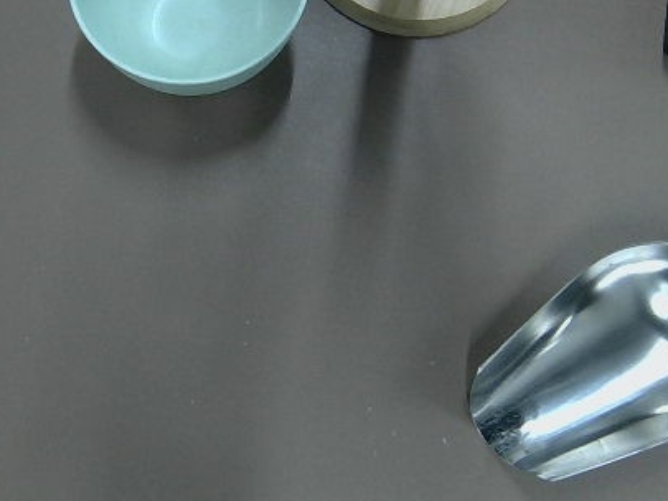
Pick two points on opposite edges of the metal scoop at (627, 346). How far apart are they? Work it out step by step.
Real span ≈ 9.6 cm
Edges: (597, 263), (663, 442)
Span in the image = √((663 − 597)² + (442 − 263)²) = 191 px
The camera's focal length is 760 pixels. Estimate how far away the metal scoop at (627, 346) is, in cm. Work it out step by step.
Depth = focal length × real span / span in the image = 760 × 9.6 / 191 = 38.2 cm
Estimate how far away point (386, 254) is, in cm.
44.2
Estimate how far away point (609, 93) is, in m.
0.460
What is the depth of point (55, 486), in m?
0.420
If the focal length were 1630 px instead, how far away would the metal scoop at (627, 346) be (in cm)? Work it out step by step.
Depth = focal length × real span / span in the image = 1630 × 9.6 / 191 = 81.9 cm
